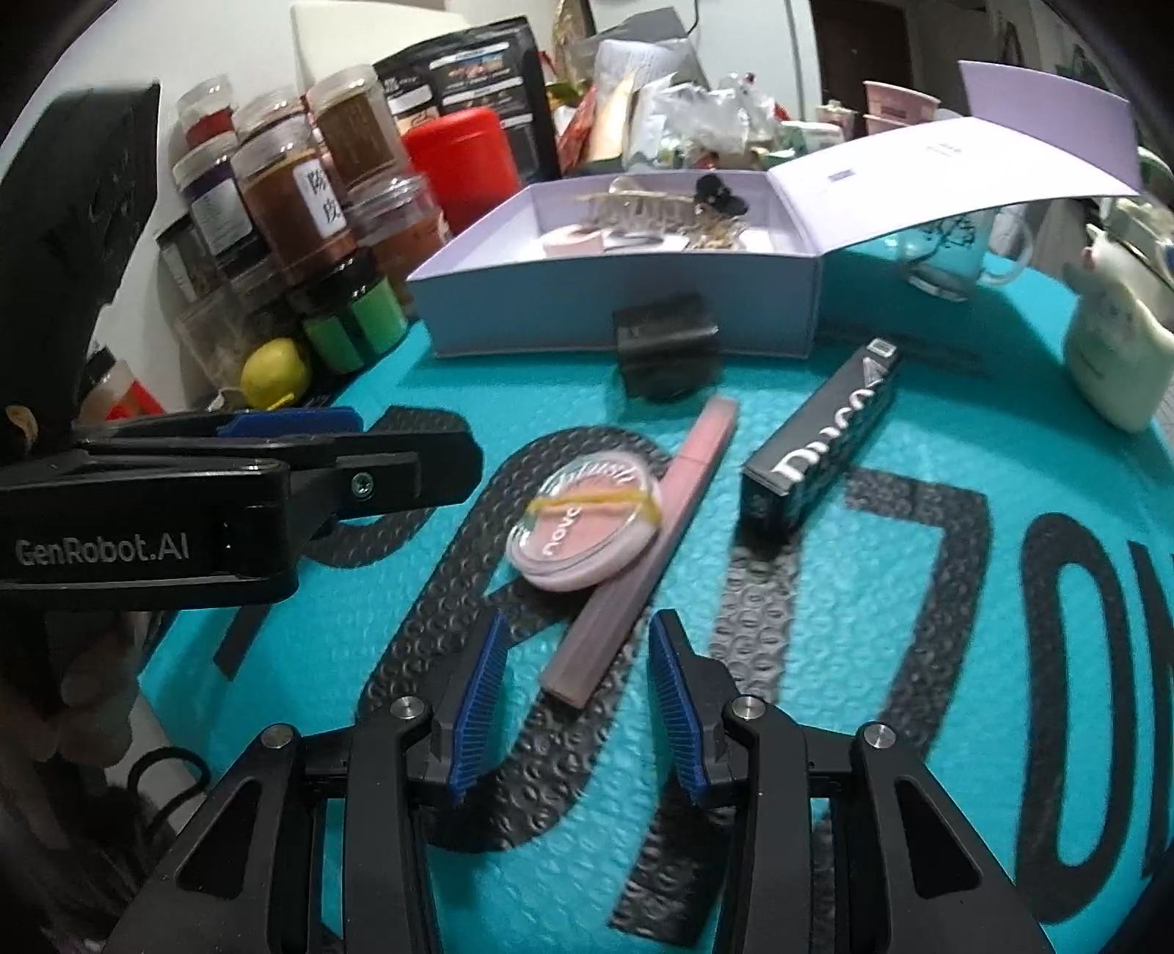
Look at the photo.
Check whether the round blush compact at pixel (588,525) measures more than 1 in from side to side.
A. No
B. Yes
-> B
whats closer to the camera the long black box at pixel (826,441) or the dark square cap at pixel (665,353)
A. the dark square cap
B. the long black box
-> B
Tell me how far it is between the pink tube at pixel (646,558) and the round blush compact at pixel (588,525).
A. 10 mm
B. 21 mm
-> B
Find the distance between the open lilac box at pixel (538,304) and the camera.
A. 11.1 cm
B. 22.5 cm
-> B
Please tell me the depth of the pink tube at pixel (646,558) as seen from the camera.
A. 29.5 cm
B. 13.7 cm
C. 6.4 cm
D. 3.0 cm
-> B
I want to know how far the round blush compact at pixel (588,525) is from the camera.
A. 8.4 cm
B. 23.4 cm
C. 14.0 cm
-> C
